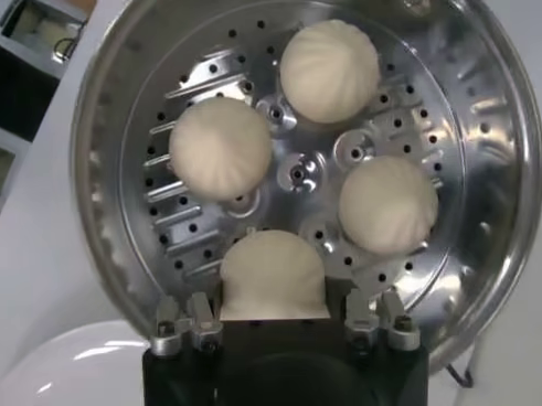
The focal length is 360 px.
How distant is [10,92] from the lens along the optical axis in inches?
31.70

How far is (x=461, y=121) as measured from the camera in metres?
0.29

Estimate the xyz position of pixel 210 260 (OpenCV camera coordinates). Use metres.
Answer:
(-0.048, 0.046, 0.287)

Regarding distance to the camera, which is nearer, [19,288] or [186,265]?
[186,265]

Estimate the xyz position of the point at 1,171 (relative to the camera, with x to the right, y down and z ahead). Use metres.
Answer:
(-0.758, -0.088, 1.002)

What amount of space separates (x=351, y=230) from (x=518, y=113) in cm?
13.4

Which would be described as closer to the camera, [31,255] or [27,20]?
[31,255]

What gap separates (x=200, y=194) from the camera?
0.852ft

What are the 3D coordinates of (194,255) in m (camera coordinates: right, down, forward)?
(-0.060, 0.041, 0.286)

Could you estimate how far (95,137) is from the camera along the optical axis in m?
0.23

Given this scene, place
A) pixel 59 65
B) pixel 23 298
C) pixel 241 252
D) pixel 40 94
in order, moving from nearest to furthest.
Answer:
pixel 241 252 < pixel 23 298 < pixel 40 94 < pixel 59 65

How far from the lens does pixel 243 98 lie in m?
0.29

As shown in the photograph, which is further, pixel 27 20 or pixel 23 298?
pixel 27 20

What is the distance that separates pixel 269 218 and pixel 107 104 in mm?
143

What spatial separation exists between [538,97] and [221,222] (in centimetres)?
45.6

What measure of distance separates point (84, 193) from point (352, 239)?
19.0 centimetres

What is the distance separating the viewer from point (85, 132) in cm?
21.8

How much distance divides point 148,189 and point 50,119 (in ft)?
0.77

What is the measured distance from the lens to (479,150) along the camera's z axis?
0.28m

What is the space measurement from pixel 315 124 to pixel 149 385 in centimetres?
22.7

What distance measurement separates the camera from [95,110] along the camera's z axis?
22.5cm

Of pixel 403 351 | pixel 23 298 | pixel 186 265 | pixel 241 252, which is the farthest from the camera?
pixel 23 298

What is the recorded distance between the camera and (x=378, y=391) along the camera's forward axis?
0.12m
